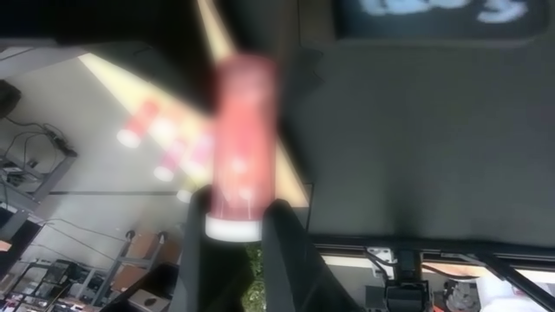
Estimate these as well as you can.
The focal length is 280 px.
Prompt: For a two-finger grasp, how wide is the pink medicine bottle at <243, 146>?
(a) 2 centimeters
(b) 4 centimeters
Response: (a) 2 centimeters

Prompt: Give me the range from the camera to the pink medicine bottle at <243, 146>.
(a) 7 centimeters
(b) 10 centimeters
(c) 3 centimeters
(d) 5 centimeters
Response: (b) 10 centimeters

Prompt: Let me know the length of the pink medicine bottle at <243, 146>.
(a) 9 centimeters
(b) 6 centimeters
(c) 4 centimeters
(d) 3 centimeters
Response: (b) 6 centimeters

